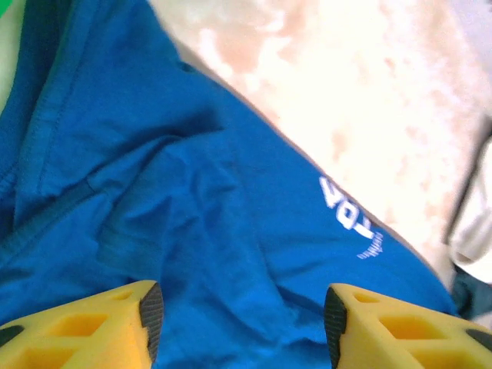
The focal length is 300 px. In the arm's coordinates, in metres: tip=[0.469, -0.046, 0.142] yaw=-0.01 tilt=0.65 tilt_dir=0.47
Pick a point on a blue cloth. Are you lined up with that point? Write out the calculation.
Blue cloth: at (141, 173)
Spot straight below the gripper: (144, 218)
Gap right in the picture ≈ 0.000 m
Gap up in the picture ≈ 0.028 m
Picture right, in the arm's axes = (cos(yaw), sin(yaw)) = (cos(-0.01), sin(-0.01)) = (1.000, -0.010)
Picture up, in the arm's axes = (-sin(yaw), cos(yaw)) = (0.010, 1.000)
Move = gap right × picture right + gap up × picture up = 0.000 × (1.000, -0.010) + 0.028 × (0.010, 1.000) = (0.000, 0.028) m
New position = tip + move = (0.469, -0.046) + (0.000, 0.028) = (0.469, -0.018) m
Length of the move = √(0.000² + 0.028²) = 0.028 m
Lined up (within 0.02 m)? 0.028 ≥ 0.02, so no
